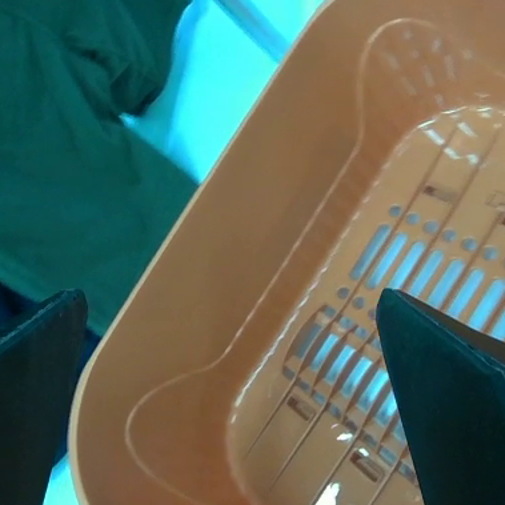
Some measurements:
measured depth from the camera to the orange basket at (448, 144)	40.4 cm
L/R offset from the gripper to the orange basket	right 16.8 cm
